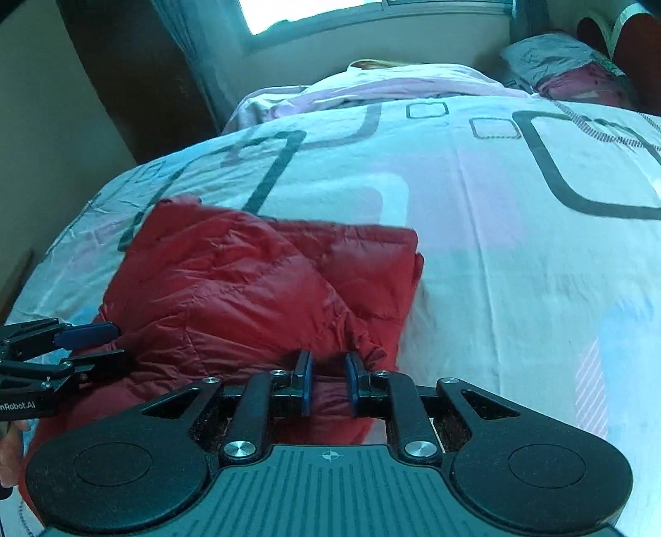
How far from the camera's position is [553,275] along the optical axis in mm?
173

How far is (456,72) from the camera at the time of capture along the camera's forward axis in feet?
1.80

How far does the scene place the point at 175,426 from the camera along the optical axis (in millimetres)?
61

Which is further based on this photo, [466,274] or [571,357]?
[466,274]

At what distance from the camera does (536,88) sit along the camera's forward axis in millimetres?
833

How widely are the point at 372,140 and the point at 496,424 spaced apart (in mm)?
354

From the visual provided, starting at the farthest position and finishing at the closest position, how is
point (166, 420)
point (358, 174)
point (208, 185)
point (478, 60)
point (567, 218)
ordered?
point (478, 60)
point (208, 185)
point (358, 174)
point (567, 218)
point (166, 420)

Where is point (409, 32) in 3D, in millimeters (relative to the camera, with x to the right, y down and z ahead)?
(407, -1327, 1182)

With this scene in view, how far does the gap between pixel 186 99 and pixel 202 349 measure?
201.5 cm

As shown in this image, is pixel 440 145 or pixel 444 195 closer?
pixel 444 195

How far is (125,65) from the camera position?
129.8 cm

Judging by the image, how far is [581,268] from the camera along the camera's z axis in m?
0.17

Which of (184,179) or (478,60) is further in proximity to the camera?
(478,60)

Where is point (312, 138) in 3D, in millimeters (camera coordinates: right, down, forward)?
(-26, -203, 394)

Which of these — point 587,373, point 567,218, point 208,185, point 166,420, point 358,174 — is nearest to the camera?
point 166,420

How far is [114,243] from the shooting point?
368 mm

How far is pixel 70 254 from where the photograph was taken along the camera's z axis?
1.339 ft

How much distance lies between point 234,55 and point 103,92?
1105mm

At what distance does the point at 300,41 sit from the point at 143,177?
136.2cm

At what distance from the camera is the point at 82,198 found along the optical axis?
1.58m

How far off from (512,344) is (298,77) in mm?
1791

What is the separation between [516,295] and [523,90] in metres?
1.29

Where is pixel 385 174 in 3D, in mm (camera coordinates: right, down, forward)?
(53, -109, 290)
